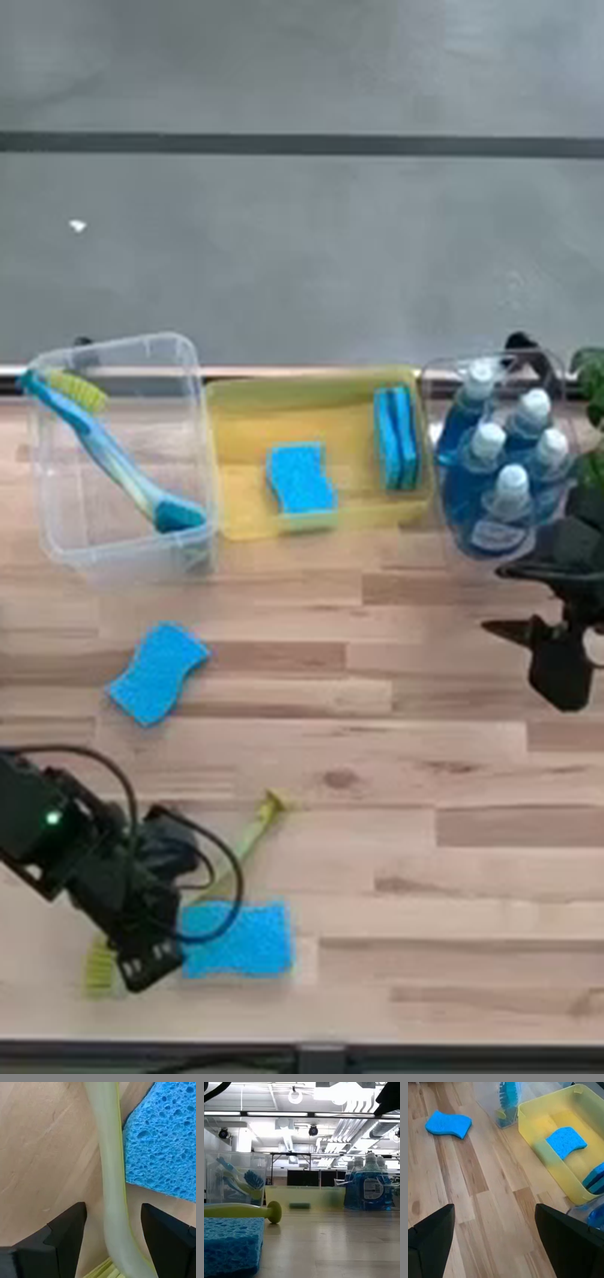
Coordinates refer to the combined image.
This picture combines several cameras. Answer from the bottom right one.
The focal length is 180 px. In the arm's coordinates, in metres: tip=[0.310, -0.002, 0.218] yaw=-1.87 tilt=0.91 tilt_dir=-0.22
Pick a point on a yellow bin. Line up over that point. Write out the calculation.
Yellow bin: at (575, 1153)
Going straight down, the gripper lands at: (499, 1259)
Offset right in the image ≈ 0.186 m
Offset up in the image ≈ 0.225 m
Image right, in the arm's axes = (cos(yaw), sin(yaw)) = (cos(-1.87), sin(-1.87)) = (-0.295, -0.956)
Image up, in the arm's axes = (-sin(yaw), cos(yaw)) = (0.956, -0.295)
Move = offset right × image right + offset up × image up = 0.186 × (-0.295, -0.956) + 0.225 × (0.956, -0.295) = (0.160, -0.244) m
Target = tip + move = (0.310, -0.002) + (0.160, -0.244) = (0.470, -0.246) m
Length of the move = √(0.160² + (-0.244)²) = 0.292 m
Already lined up (within 0.02 m)? 0.292 ≥ 0.02, so no
